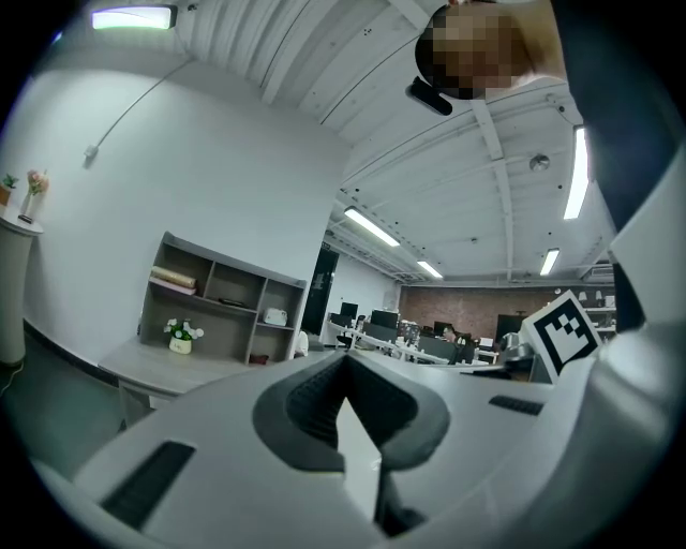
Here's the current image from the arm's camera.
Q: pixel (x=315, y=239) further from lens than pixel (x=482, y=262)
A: no
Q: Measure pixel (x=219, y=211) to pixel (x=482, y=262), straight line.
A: 4.83 metres
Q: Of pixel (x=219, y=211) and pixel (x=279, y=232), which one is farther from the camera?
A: pixel (x=279, y=232)
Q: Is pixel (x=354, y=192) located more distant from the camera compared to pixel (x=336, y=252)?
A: no
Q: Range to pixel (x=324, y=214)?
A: 1.28 metres
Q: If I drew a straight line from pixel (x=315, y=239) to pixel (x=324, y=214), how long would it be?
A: 0.23 metres
